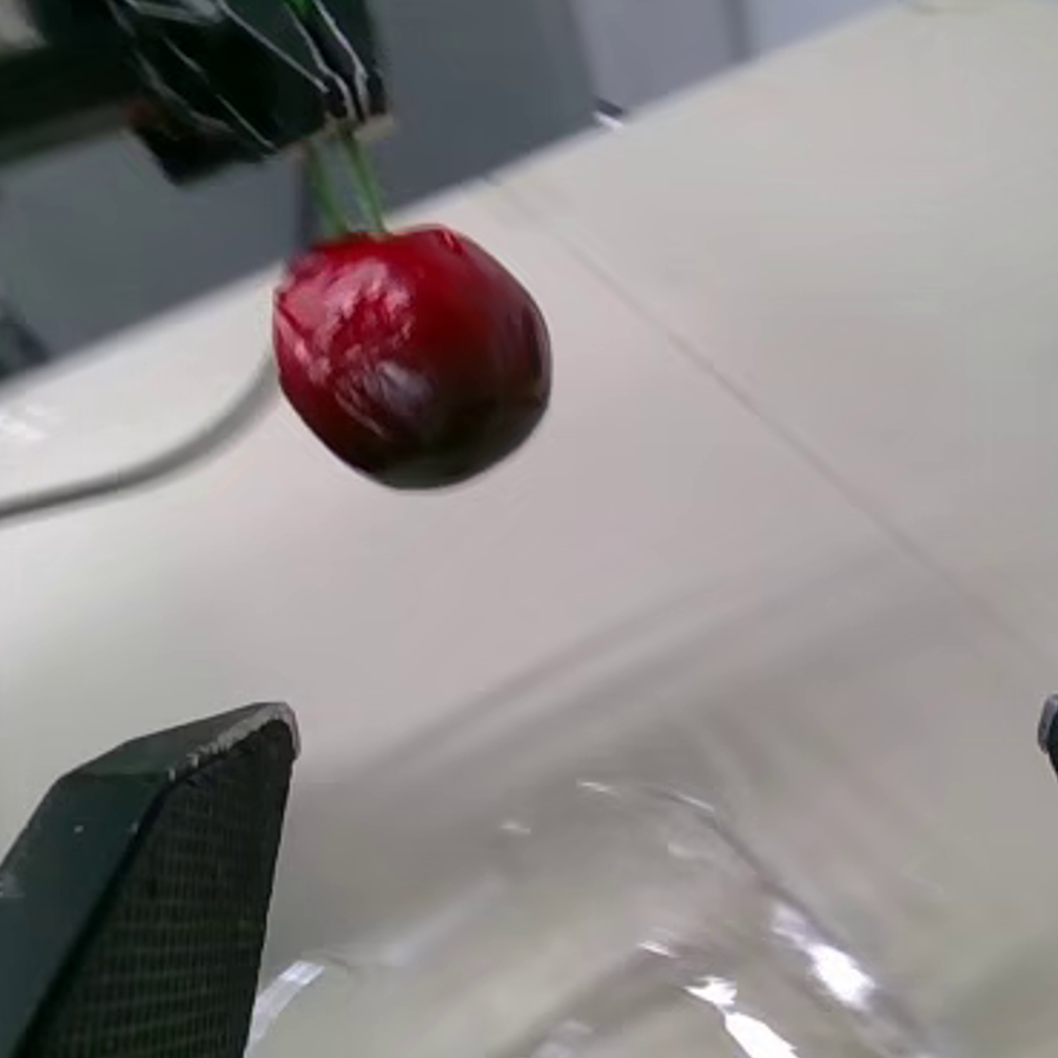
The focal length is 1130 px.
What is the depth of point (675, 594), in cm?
44.9
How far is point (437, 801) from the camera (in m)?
0.41
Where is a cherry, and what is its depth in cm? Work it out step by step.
Pixel: (414, 345)
Edge pixels: (282, 371), (547, 346)
Size in pixels = sqrt((547 - 282)^2 + (371 - 346)^2) = 266 px
Actual size: about 3.7 cm
Depth = focal length * actual size / size in pixels = 1130 * 3.7 / 266 = 15.7 cm
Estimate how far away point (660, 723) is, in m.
0.41
